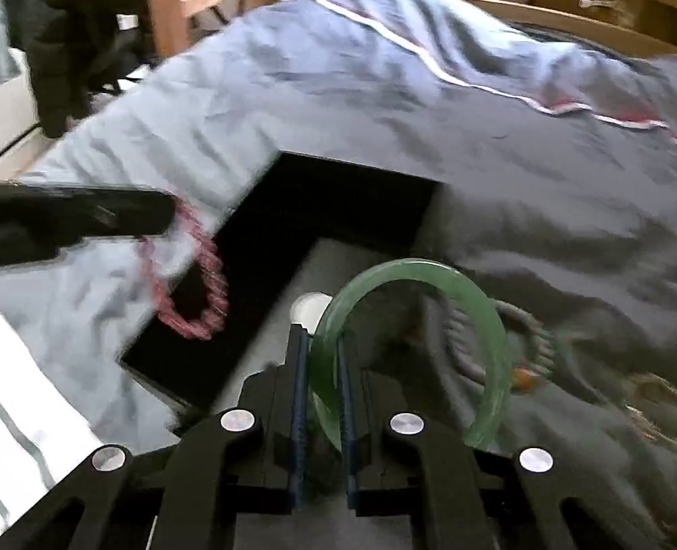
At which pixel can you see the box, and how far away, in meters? [324, 210], 0.285 m
